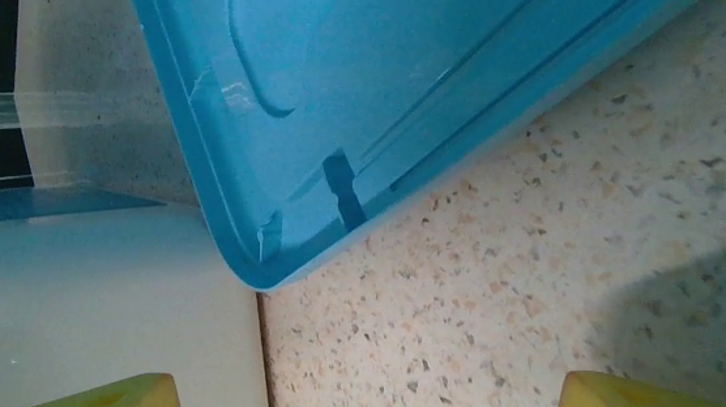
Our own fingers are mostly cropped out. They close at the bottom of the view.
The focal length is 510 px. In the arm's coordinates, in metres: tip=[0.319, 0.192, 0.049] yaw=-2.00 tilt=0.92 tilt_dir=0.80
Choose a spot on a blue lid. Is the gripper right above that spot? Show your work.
Blue lid: at (342, 41)
Spot straight below the gripper: (500, 340)
Gap right in the image ≈ -0.047 m
Gap up in the image ≈ 0.070 m
Image right, in the arm's axes = (cos(yaw), sin(yaw)) = (cos(-2.00), sin(-2.00)) = (-0.416, -0.909)
Image up, in the arm's axes = (-sin(yaw), cos(yaw)) = (0.909, -0.416)
Move = gap right · image right + gap up · image up = -0.047 · (-0.416, -0.909) + 0.070 · (0.909, -0.416) = (0.083, 0.014) m
New position = tip + move = (0.319, 0.192) + (0.083, 0.014) = (0.402, 0.206) m
Distance to move = √(0.083² + 0.014²) = 0.084 m
Lined up (within 0.02 m)? 0.084 ≥ 0.02, so no
